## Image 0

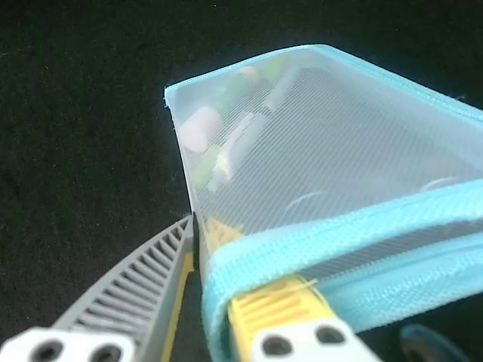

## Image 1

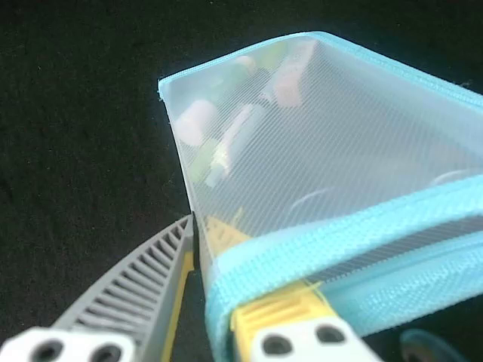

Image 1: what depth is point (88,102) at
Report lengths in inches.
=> 10.8 in or so.
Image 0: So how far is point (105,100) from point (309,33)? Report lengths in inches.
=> I get 6.7 in.
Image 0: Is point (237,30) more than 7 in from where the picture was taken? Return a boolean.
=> true
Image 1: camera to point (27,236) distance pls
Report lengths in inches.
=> That's 10.7 in.
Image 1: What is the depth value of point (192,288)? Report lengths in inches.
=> I'd estimate 10.1 in.
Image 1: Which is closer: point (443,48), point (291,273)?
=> Looks like point (291,273).
